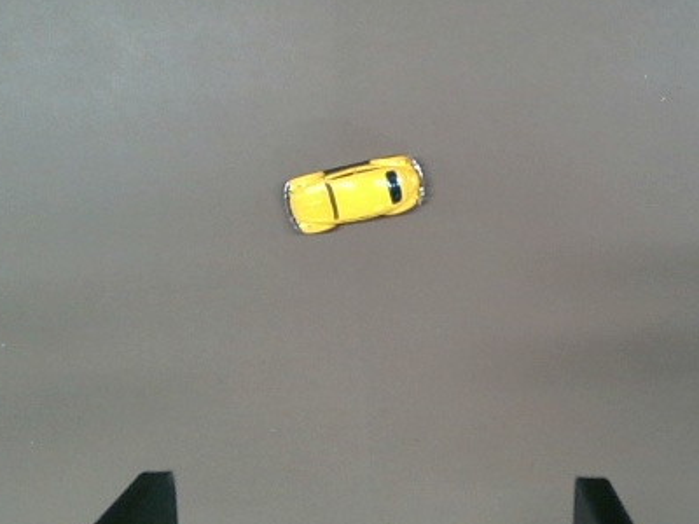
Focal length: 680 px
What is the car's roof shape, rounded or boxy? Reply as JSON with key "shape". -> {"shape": "rounded"}
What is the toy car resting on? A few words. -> A plain grey surface
Work out how far the gripper fingertips are from the car @ x=360, y=194. (Unit: centimeters) -> 37.8
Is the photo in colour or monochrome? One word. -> Colour
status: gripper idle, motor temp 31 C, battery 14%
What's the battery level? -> 14%
